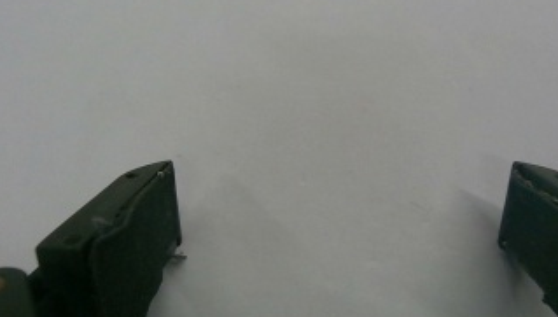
> How far apart, point to point, are the bare white table at (313, 81) and point (226, 240)? Tell me briefly.
It comes to 0.061 m.
> Please determine how far apart point (177, 41) and point (446, 114) are. Tell me briefly.
Roughly 0.100 m in a straight line.
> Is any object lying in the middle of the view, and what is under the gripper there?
No object is lying there; only a bare, pale surface is under the gripper.
> Tell me the distance from the viewpoint to point (446, 128). Tell me briefly.
Estimated at 0.121 m.
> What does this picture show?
Two dark gripper fingers, one at each side, are held open over a plain, pale surface.
